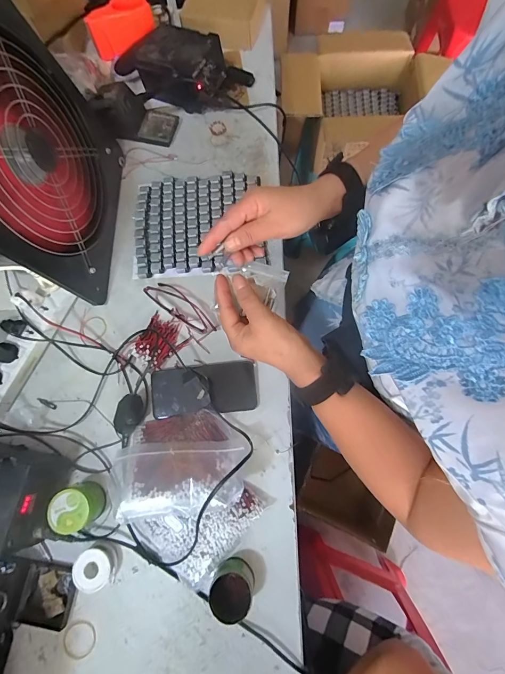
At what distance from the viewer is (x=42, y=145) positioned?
46.2 centimetres

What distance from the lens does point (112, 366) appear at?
1.806ft

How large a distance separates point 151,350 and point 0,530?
0.972 feet

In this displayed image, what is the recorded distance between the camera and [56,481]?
50.2 cm

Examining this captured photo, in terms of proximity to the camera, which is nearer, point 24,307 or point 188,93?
point 24,307

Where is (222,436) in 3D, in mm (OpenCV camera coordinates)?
(-44, 149, 488)

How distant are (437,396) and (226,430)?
14.17 inches

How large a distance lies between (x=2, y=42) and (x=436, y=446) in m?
0.650

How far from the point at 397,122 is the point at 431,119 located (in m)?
0.761

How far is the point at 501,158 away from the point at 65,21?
0.949 m

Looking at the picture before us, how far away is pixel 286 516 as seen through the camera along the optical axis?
0.485m

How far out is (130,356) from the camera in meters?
0.550

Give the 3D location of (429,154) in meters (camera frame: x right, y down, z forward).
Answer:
(0.126, -0.129, 0.233)

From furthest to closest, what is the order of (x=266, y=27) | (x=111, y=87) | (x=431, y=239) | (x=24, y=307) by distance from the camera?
(x=266, y=27), (x=111, y=87), (x=24, y=307), (x=431, y=239)

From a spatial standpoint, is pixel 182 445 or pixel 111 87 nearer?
pixel 182 445

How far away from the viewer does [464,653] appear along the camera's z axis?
105.9 cm

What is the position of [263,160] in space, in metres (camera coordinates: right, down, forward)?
(0.023, -0.355, 0.657)

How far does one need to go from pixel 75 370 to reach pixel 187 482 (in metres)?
0.286

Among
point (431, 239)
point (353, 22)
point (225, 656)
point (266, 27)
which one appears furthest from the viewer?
point (353, 22)

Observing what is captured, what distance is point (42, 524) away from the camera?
18.31 inches

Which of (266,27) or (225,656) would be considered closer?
(225,656)

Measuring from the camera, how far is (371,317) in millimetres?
235

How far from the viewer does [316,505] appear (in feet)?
3.054
